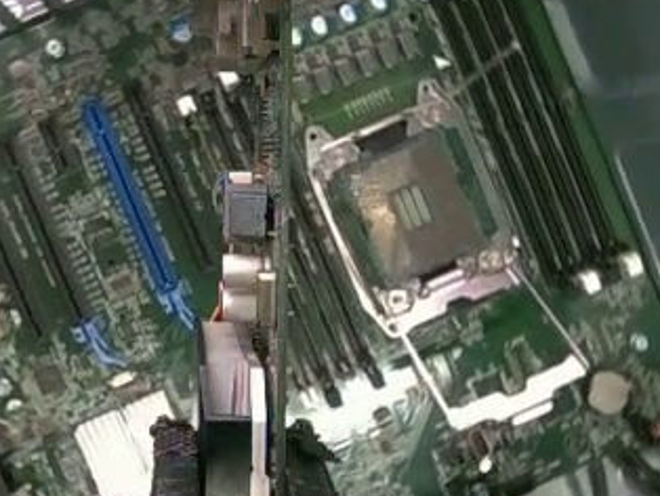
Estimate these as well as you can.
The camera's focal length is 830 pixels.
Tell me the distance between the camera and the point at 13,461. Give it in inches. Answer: 14.3
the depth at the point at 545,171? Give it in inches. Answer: 15.5
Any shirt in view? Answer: no
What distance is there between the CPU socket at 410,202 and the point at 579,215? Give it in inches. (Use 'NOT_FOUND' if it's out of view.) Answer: 3.0
